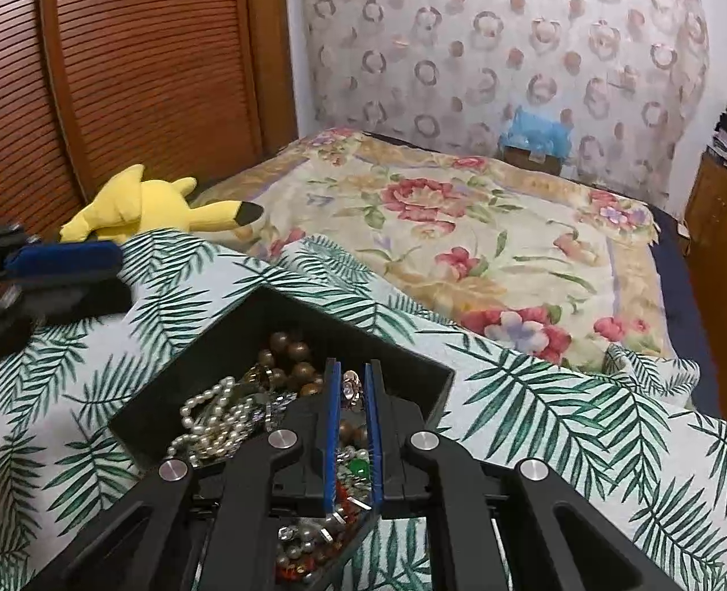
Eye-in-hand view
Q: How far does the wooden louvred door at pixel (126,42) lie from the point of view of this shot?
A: 596 millimetres
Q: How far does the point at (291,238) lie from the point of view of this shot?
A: 829 millimetres
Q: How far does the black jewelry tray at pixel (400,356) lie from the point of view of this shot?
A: 169 millimetres
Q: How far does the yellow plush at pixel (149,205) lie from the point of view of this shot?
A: 592 millimetres
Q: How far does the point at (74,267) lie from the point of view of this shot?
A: 112 millimetres
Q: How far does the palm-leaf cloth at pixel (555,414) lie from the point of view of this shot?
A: 192 millimetres
